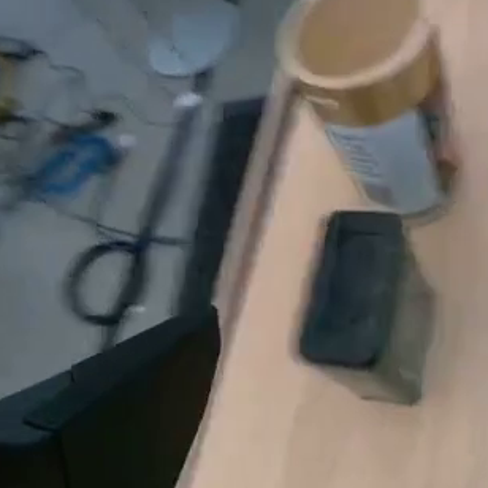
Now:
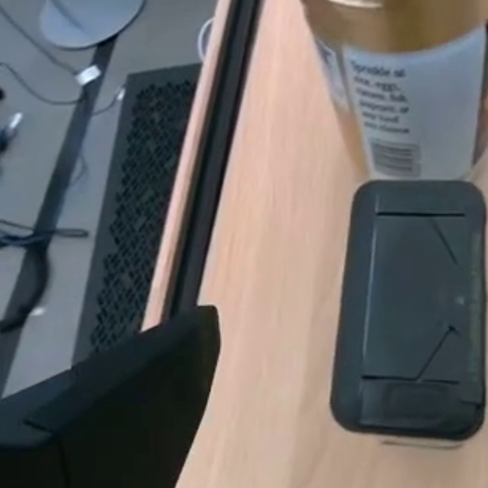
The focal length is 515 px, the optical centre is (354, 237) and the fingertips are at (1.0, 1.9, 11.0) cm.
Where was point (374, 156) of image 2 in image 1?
[366, 192]
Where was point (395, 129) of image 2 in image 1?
[372, 174]
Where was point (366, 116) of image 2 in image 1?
[353, 165]
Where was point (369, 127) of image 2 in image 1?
[357, 172]
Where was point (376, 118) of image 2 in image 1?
[359, 166]
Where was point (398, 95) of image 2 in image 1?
[367, 153]
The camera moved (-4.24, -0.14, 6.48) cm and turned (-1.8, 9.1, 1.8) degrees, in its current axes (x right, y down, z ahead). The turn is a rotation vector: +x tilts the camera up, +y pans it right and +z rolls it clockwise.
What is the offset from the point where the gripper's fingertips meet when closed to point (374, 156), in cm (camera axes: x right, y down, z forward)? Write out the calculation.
Match in image 1: (366, 192)
Lens distortion: small
Corrected for the turn = (366, 192) rotated by (1.8, -9.1, -1.8) degrees = (282, 176)
Parallax in x = 282 − 374 = -92 px
Pixels from centre = 282 − 354 = -72 px
Depth = (focal length × move right − pixels from centre × move ahead) ÷ parallax = (515 × (-4.24) − (-72) × 6.48) ÷ (-92) = (-2183.6 − (-466.56)) ÷ (-92) = -1717.04 ÷ (-92) = 18.7 cm
Right of the camera = (x − centre x) × depth ÷ focal length = (374 − 354) × 18.7 ÷ 515 = 0.7 cm
Down from the camera = (y − centre y) × depth ÷ focal length = (156 − 237) × 18.7 ÷ 515 = -2.9 cm
Offset = (right, down, depth) − fingertips = (0.7, -2.9, 18.7) − (1.0, 1.9, 11.0) = (-0.3, -4.8, 7.7) cm
Is that point where the fingertips would close? no
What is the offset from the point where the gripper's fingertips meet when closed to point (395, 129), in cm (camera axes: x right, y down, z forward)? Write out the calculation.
Match in image 1: (372, 174)
Lens distortion: small
Corrected for the turn = (372, 174) rotated by (1.8, -9.1, -1.8) degrees = (287, 158)
Parallax in x = 287 − 395 = -108 px
Pixels from centre = 287 − 354 = -67 px
Depth = (focal length × move right − pixels from centre × move ahead) ÷ parallax = (515 × (-4.24) − (-67) × 6.48) ÷ (-108) = (-2183.6 − (-434.16)) ÷ (-108) = -1749.44 ÷ (-108) = 16.2 cm
Right of the camera = (x − centre x) × depth ÷ focal length = (395 − 354) × 16.2 ÷ 515 = 1.3 cm
Down from the camera = (y − centre y) × depth ÷ focal length = (129 − 237) × 16.2 ÷ 515 = -3.4 cm
Offset = (right, down, depth) − fingertips = (1.3, -3.4, 16.2) − (1.0, 1.9, 11.0) = (0.3, -5.3, 5.2) cm
Is that point where the fingertips would close? no
